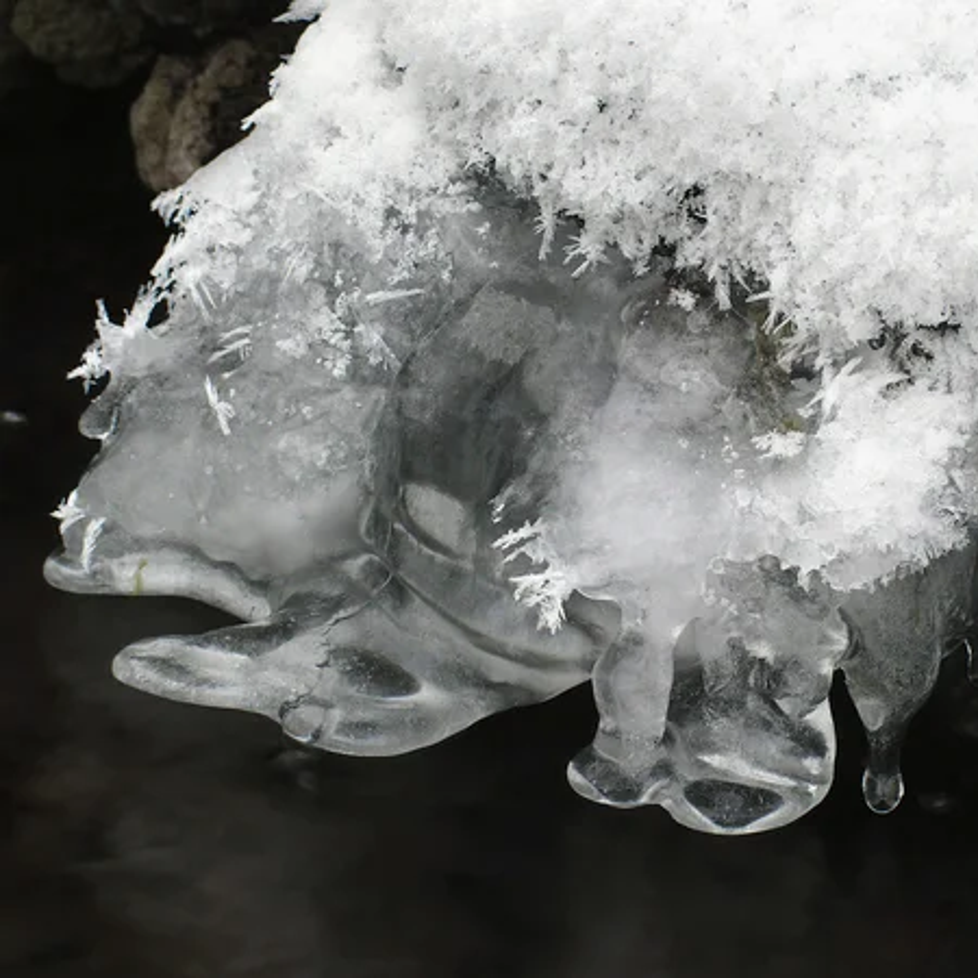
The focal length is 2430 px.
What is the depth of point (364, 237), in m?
0.594
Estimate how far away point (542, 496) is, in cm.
56.8
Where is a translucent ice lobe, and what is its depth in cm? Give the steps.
Pixel: (357, 666)
Endpoints: (118, 661), (587, 670)
Apparent span = sqrt((587 - 118)**2 + (670 - 661)**2) = 469 px
Real span ~ 11.5 cm
Depth = focal length * real span / apparent span = 2430 * 11.5 / 469 = 59.6 cm
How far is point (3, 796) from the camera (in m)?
0.633
